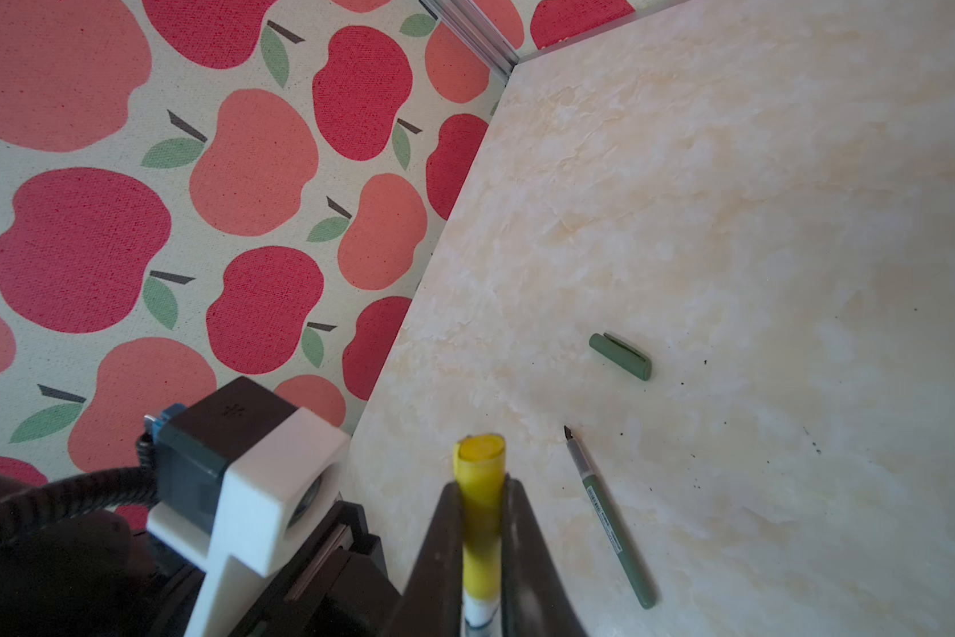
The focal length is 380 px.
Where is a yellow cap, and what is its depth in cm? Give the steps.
Position in the image: (480, 452)
Endpoints: (479, 435), (479, 599)
Size in the image = 599 - 435 = 164 px
Actual size ≈ 3.9 cm
Depth = focal length · actual size / size in the image = 380 · 3.9 / 164 = 9.0 cm
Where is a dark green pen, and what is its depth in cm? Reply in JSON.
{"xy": [594, 488], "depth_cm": 29.2}
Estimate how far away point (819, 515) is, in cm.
20.7
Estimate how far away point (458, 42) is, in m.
0.66
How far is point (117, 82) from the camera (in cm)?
43.8
